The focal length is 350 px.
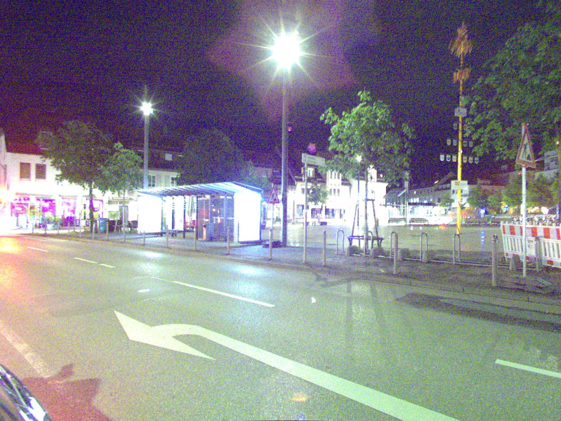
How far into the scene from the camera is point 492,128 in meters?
8.38

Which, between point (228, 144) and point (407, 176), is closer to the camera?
point (407, 176)

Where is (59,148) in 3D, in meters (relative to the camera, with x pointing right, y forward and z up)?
(-15.96, 25.66, 4.32)

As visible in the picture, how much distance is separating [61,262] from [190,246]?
511cm

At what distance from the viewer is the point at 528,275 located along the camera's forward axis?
7.49 m

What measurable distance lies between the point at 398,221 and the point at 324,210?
19.5 metres

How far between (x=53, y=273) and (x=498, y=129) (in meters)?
11.6

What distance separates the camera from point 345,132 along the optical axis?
1161cm

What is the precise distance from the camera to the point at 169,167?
41.6 metres

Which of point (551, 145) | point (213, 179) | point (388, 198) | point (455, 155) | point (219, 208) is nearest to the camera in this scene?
point (551, 145)

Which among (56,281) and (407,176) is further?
(407,176)

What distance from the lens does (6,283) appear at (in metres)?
7.57

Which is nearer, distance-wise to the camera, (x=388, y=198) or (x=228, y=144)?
(x=228, y=144)

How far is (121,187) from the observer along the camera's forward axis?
23395 millimetres

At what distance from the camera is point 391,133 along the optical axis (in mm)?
10814

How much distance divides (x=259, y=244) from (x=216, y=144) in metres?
21.9

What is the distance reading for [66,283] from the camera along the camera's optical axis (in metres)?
7.40

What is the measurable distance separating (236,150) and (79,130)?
13665 mm

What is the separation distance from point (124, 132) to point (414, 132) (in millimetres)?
39083

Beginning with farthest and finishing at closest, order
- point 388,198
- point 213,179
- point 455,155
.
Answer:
point 388,198 > point 213,179 > point 455,155

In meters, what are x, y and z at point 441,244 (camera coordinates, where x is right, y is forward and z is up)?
(6.99, 14.95, -1.44)

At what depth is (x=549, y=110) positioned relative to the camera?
7758 millimetres

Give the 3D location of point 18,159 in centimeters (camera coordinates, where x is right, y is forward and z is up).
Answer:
(-2433, 3323, 458)
